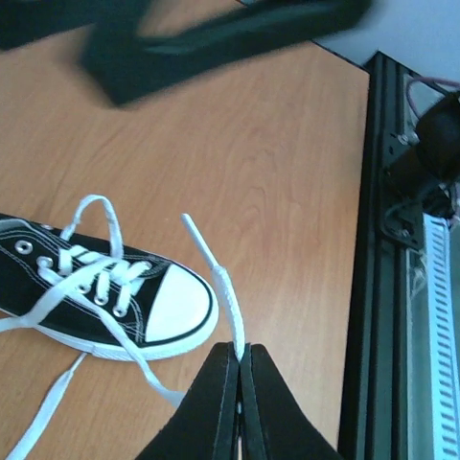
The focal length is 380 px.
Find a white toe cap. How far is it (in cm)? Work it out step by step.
Position in the image: (181, 306)
Endpoints: (171, 337), (194, 275)
Span in pixels = √((194 - 171)² + (337 - 275)²) = 66 px
Real span ≈ 5.5 cm
Distance = focal length × real span / span in pixels = 380 × 5.5 / 66 = 31.7 cm
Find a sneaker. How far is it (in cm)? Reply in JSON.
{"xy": [109, 299], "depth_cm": 28.2}
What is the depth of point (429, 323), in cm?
44.0
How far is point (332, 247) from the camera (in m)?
0.441
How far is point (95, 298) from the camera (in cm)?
27.7
